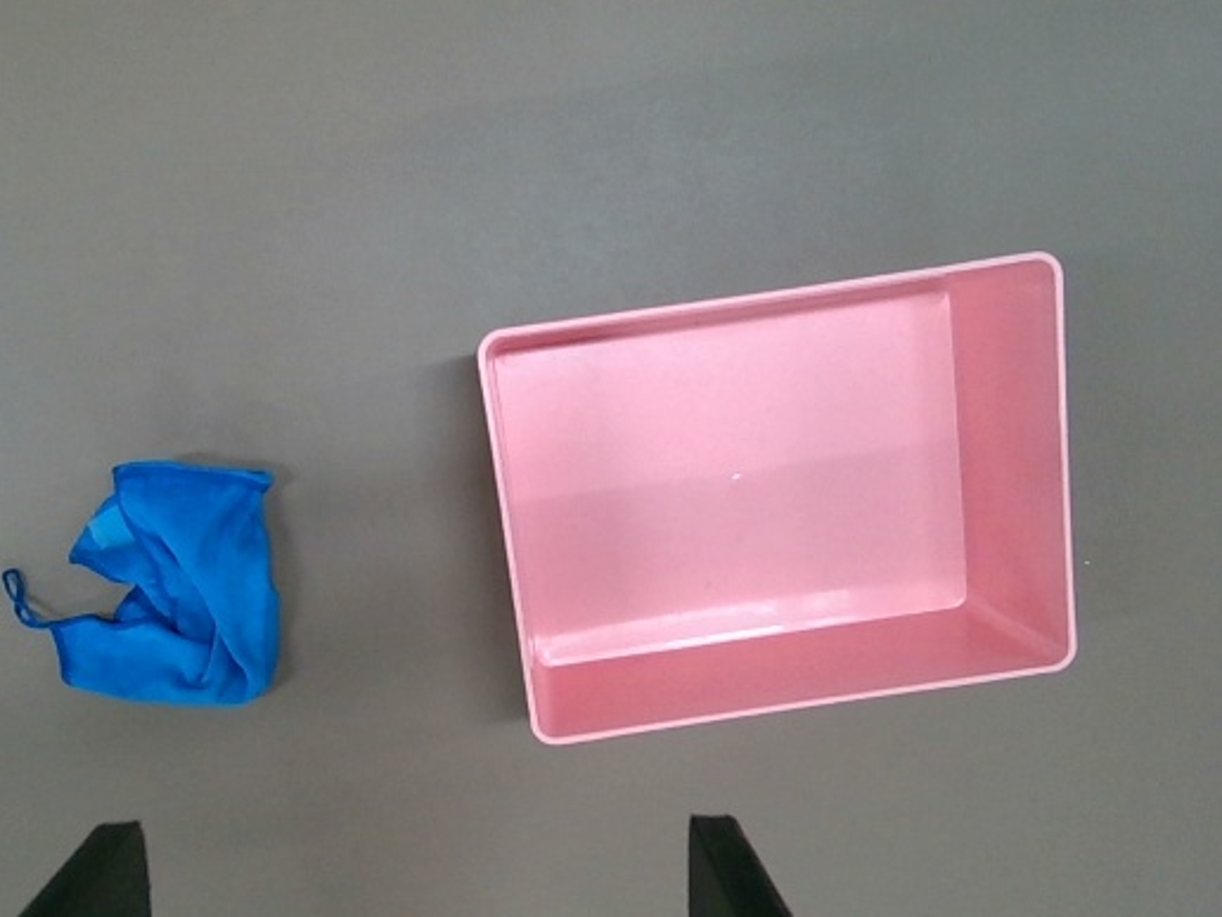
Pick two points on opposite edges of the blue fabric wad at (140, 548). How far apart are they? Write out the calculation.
Real span ≈ 16.1 cm
Edges: (140, 463), (140, 700)
Span in the image = 700 - 463 = 237 px
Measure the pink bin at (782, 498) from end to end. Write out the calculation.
Real span ≈ 33.4 cm
Edges: (507, 539), (1065, 460)
Span in the image = sqrt((1065 - 507)^2 + (539 - 460)^2) = 564 px
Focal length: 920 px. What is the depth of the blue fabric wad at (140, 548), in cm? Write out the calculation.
Depth = focal length * real span / span in the image = 920 * 16.1 / 237 = 62.5 cm
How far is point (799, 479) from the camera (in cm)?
60.9
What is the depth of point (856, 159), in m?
0.578
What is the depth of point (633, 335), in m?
0.592
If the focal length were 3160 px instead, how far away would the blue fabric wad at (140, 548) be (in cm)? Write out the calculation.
Depth = focal length * real span / span in the image = 3160 * 16.1 / 237 = 214.7 cm
